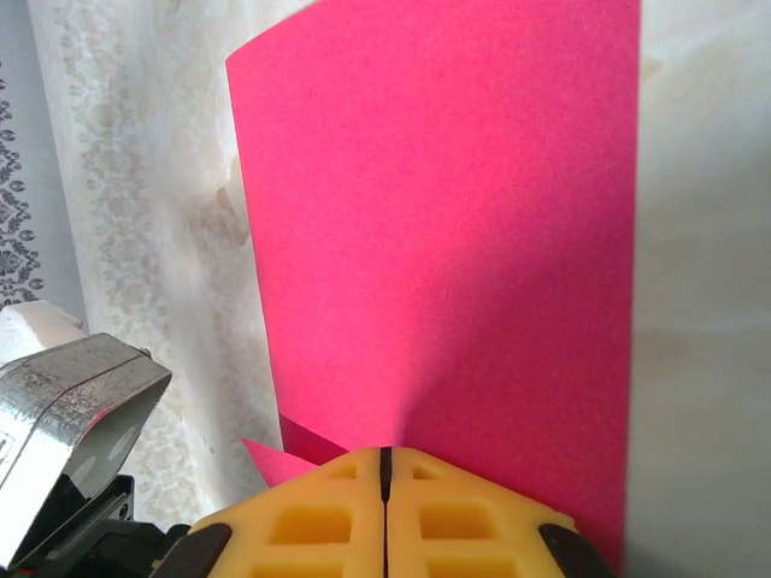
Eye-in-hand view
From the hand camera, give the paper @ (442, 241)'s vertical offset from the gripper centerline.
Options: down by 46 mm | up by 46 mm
up by 46 mm
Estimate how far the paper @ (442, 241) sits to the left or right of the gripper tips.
Right by 9 mm
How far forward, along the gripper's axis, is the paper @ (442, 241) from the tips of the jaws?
7 mm
